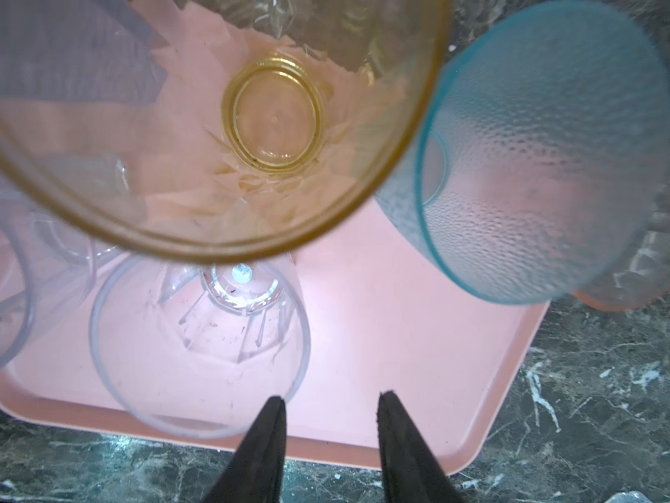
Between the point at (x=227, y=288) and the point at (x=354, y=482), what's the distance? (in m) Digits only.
0.211
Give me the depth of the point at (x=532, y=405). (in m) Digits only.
0.263
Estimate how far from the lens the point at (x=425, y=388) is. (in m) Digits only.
0.240
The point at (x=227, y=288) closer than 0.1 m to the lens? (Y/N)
N
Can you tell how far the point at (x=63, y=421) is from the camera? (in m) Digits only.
0.202
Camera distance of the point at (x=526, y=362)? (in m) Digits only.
0.249
